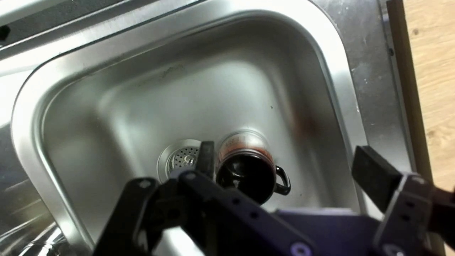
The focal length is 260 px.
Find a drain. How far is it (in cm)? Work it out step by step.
Pixel: (179, 155)
Edges: (157, 169), (200, 143)
Size in the image = √((200 − 157)² + (169 − 143)²) = 50 px
True size ≈ 10.0 cm
Distance = focal length × true size ÷ size in the image = 260 × 10.0 ÷ 50 = 52.0 cm
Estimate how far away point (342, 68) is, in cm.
30.1
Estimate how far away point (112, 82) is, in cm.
40.3
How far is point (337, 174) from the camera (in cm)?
44.4
